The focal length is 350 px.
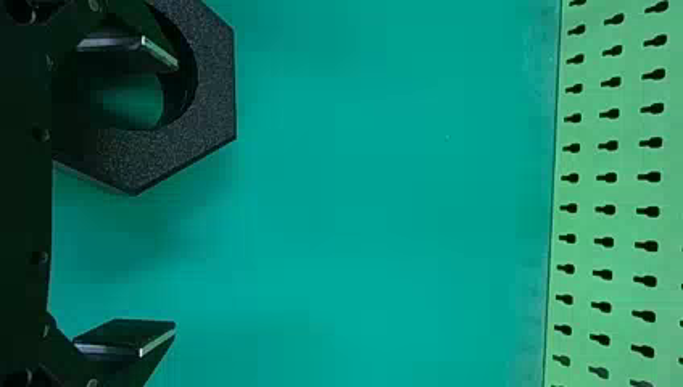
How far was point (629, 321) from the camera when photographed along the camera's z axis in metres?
0.51

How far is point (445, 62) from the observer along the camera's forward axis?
49.2 cm

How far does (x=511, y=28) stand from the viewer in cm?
54.5

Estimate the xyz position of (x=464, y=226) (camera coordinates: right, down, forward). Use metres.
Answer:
(0.178, 0.044, 0.509)

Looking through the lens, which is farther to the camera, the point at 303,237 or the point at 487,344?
the point at 487,344

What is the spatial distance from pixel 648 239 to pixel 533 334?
22.5 centimetres

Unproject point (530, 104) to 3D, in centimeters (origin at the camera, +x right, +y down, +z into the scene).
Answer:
(30.7, -15.2, 56.5)

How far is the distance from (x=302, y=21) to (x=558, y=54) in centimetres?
46.4

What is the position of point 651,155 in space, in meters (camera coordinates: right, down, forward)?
(0.447, -0.060, 0.498)

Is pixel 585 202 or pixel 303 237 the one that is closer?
pixel 303 237

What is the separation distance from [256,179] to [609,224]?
52.9 cm

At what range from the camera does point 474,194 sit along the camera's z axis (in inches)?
20.39

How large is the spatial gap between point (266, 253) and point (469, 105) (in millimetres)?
359

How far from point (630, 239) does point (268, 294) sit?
0.53m

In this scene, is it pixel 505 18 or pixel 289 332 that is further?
pixel 505 18

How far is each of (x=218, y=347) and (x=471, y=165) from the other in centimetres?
40.9

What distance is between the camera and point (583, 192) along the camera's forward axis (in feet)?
1.83

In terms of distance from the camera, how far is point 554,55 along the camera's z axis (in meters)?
0.59

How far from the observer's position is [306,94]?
40.4cm

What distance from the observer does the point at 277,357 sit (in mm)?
393

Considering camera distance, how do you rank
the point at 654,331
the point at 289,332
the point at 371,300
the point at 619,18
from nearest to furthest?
the point at 289,332 → the point at 371,300 → the point at 654,331 → the point at 619,18

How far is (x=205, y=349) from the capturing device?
1.178 ft

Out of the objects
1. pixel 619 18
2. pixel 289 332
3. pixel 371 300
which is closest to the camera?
pixel 289 332
